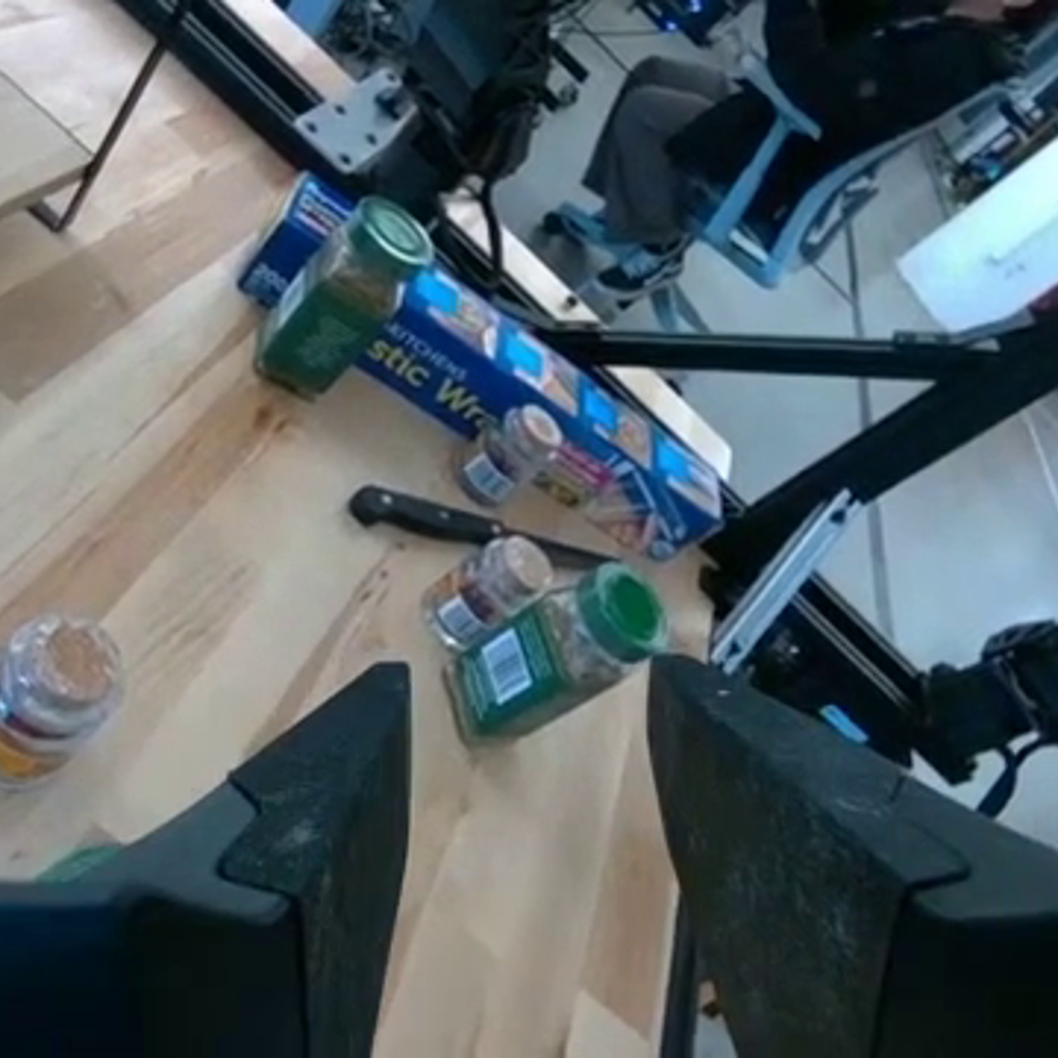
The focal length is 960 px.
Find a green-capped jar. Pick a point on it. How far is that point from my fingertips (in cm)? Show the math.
Where the fingertips would meet: pixel (520, 703), depth ≈ 11.0 cm
Green-capped jar: pixel (345, 295), depth ≈ 47.1 cm
Forward = object depth - fingertip depth = 47.1 - 11.0 = 36.1 cm
Right of the fingertips ≈ -5.3 cm
Down from the fingertips ≈ -13.9 cm
Straight-line distance = √(forward² + right² + down²) = √(36.1² + (-5.3)² + (-13.9)²) = 39.0 cm
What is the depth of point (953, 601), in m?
3.378
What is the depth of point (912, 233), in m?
4.896
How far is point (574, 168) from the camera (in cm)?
289.0
